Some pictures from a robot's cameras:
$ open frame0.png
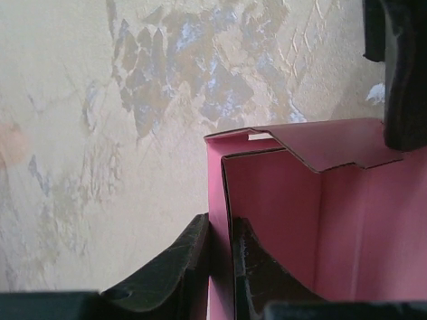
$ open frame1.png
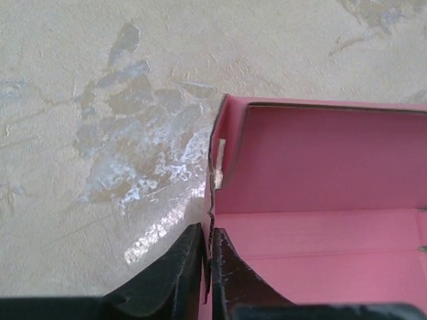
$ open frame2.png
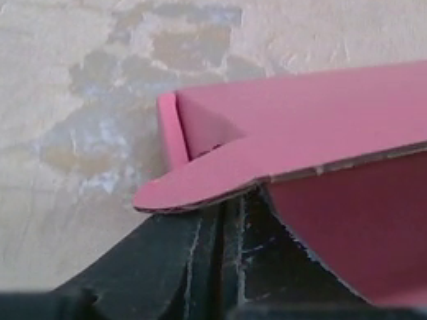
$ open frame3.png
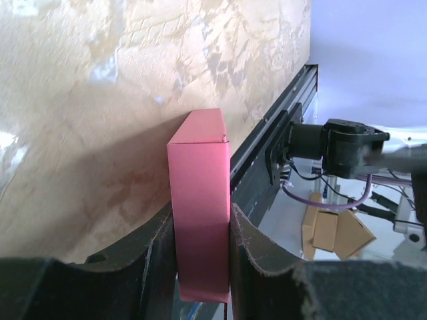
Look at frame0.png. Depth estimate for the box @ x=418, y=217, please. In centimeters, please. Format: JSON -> {"estimate_cm": 15.1}
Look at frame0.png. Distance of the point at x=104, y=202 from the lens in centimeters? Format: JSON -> {"estimate_cm": 34.2}
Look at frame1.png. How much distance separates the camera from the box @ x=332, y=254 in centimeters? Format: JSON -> {"estimate_cm": 17.8}
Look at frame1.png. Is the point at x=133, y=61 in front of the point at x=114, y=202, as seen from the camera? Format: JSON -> {"estimate": false}
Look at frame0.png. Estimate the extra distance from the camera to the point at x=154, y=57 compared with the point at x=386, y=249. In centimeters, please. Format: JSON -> {"estimate_cm": 9.6}
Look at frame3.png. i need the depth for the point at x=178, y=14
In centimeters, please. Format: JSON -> {"estimate_cm": 19.3}
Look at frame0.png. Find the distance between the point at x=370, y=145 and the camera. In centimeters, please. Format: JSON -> {"estimate_cm": 13.3}
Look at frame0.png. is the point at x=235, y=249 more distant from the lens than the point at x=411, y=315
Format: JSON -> {"estimate": true}
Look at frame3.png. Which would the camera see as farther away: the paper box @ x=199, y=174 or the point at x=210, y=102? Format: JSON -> {"estimate": "point at x=210, y=102"}
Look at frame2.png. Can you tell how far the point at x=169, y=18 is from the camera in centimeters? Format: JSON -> {"estimate_cm": 23.3}
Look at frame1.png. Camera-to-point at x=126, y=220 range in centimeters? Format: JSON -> {"estimate_cm": 17.3}
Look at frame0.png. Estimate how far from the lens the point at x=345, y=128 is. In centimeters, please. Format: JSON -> {"estimate_cm": 13.9}
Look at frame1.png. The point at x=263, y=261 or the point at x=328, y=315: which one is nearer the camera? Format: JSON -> {"estimate": "point at x=328, y=315"}
